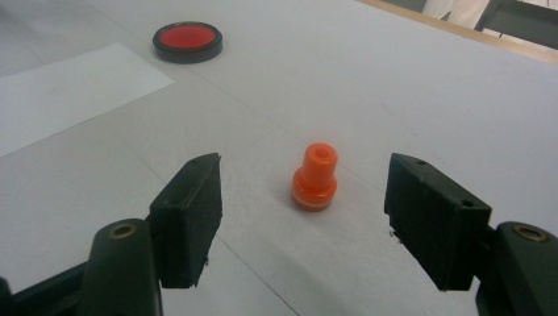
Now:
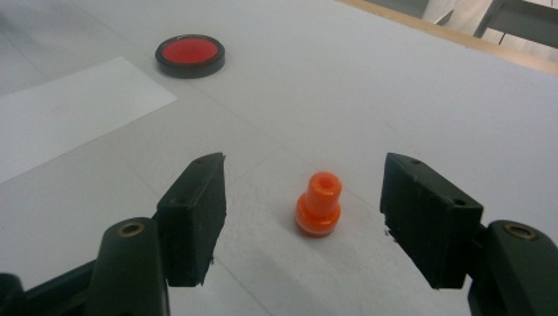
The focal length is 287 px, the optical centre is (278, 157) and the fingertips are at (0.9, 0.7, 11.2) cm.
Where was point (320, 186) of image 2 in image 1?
[316, 156]
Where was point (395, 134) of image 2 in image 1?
[392, 117]
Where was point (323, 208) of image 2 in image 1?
[319, 179]
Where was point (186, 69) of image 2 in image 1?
[183, 54]
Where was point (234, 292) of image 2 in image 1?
[229, 263]
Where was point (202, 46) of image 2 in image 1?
[199, 33]
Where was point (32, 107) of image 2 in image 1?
[28, 88]
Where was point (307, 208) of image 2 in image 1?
[303, 181]
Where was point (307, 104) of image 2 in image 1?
[304, 88]
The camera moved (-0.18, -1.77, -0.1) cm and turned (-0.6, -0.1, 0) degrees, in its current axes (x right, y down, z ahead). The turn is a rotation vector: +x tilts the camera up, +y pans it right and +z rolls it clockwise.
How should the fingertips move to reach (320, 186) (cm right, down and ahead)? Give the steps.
Match in image 1: (316, 156)
Lens distortion: small
With the camera's turn undone = (316, 156) rotated by (0.6, 0.1, 0) degrees = (317, 153)
Shift in y = 153 - 186 = -33 px
Pixels from centre = 153 - 157 = -4 px
Depth = (focal length * move down - pixels from centre * move ahead) / shift = (287 * (-1.77) - (-4) * (-0.1)) / (-33) = (-507.99 - 0.4) / (-33) = -508.39 / (-33) = 15.4 cm
Right of the camera = (x - centre x) * depth / focal length = (320 - 278) * 15.4 / 287 = 2.3 cm
Down from the camera = (y - centre y) * depth / focal length = (186 - 157) * 15.4 / 287 = 1.6 cm
From the fingertips = (right, down, depth) - fingertips = (2.3, 1.6, 15.4) - (0.9, 0.7, 11.2) = (1.4, 0.9, 4.2) cm
Would the fingertips close on that exact spot? no
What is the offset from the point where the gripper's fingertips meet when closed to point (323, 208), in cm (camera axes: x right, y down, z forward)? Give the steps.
Match in image 1: (319, 179)
Lens distortion: small
With the camera's turn undone = (319, 179) rotated by (0.6, 0.1, 0) degrees = (319, 176)
Shift in y = 176 - 208 = -32 px
Pixels from centre = 176 - 157 = 19 px
Depth = (focal length * move down - pixels from centre * move ahead) / shift = (287 * (-1.77) - 19 * (-0.1)) / (-32) = (-507.99 - (-1.9)) / (-32) = -506.09 / (-32) = 15.8 cm
Right of the camera = (x - centre x) * depth / focal length = (323 - 278) * 15.8 / 287 = 2.5 cm
Down from the camera = (y - centre y) * depth / focal length = (208 - 157) * 15.8 / 287 = 2.8 cm
From the fingertips = (right, down, depth) - fingertips = (2.5, 2.8, 15.8) - (0.9, 0.7, 11.2) = (1.6, 2.1, 4.6) cm
Would the fingertips close on that exact spot? no
